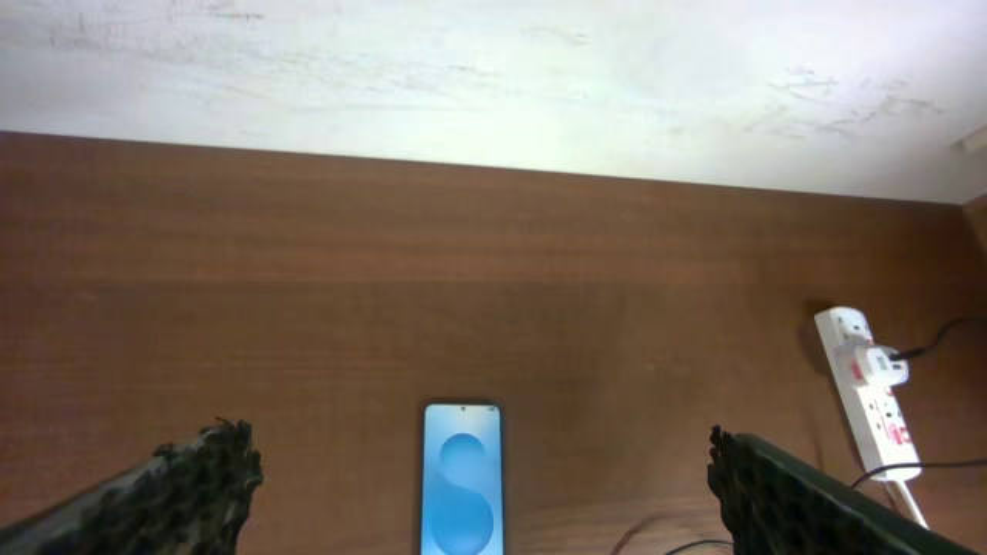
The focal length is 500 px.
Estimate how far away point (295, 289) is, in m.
0.49
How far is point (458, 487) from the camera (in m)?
0.45
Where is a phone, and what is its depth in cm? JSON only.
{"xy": [460, 449], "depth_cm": 46.2}
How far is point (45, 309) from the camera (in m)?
0.42
